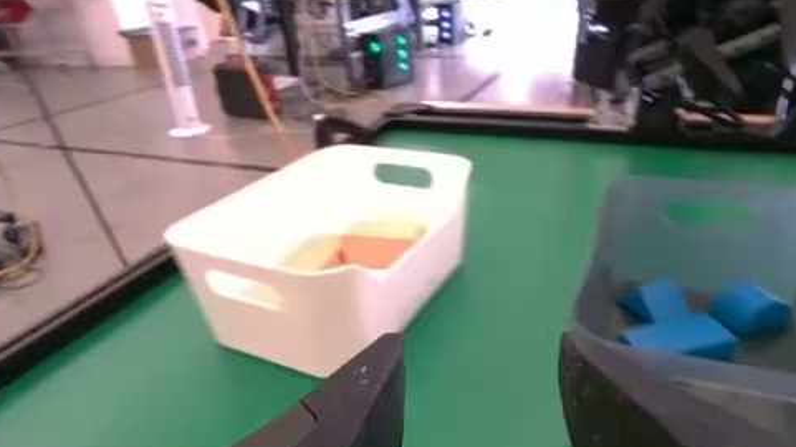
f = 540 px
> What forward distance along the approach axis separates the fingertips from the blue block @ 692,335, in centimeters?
18.7
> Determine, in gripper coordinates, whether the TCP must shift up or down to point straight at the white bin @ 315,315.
down
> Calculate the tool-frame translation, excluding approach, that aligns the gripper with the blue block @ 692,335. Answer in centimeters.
14.1 right; 8.7 down
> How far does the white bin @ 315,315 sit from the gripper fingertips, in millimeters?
208
